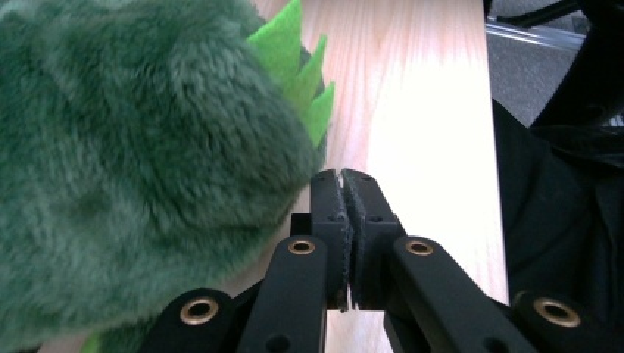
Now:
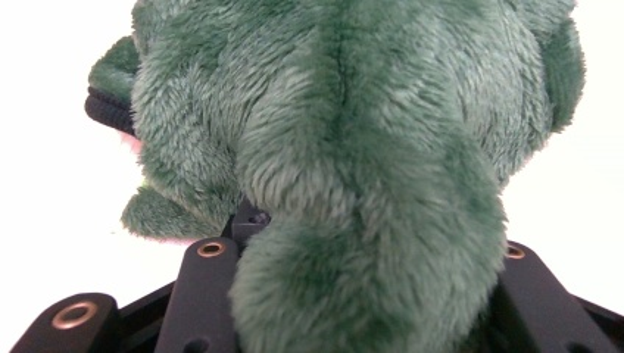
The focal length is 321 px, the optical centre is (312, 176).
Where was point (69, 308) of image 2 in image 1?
on the gripper
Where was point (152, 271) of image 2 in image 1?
out of view
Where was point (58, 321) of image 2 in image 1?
on the gripper
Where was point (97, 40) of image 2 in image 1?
out of view
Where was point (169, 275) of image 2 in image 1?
out of view
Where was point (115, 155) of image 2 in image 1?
out of view
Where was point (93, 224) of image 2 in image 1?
out of view
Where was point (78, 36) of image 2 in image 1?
out of view
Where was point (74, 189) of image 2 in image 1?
out of view
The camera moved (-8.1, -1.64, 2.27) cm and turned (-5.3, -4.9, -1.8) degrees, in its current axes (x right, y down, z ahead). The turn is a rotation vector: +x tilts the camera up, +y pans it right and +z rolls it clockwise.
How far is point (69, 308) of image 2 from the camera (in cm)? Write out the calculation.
In image 1: it moves with the camera, so can't triangulate
Depth ≈ 6.0 cm
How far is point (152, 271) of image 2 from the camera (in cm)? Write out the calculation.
In image 1: out of view, so can't triangulate
Depth ≈ 10.6 cm
